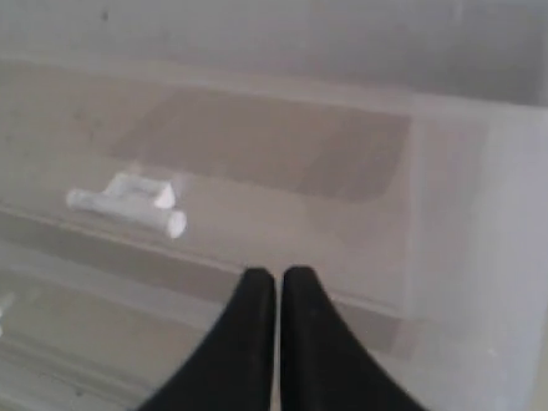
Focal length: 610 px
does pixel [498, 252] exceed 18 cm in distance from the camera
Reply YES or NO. NO
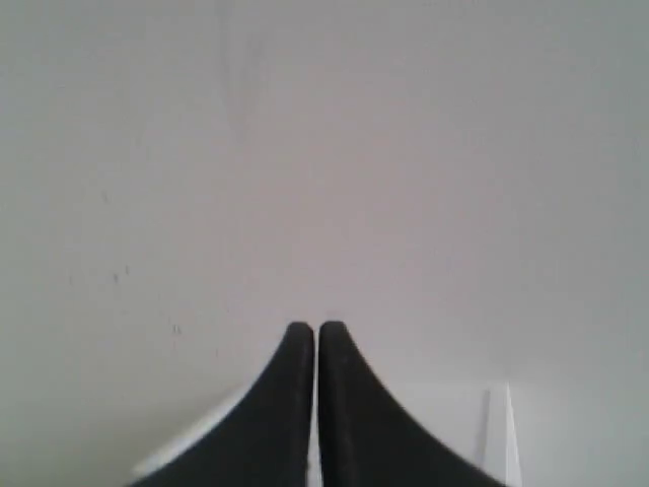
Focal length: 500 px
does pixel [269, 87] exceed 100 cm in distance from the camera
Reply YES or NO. NO
